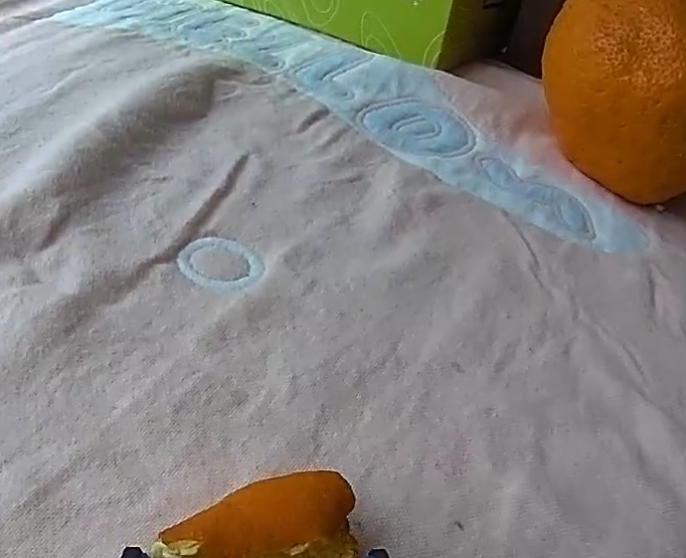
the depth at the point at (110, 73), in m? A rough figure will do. The camera is 0.29 m from the point at (110, 73).
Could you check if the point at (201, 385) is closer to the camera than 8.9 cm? no
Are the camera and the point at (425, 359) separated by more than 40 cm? no
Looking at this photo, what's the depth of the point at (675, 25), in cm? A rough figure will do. Estimated at 24 cm.
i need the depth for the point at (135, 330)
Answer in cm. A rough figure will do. Around 17 cm.
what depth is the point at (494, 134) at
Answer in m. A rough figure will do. Roughly 0.31 m.
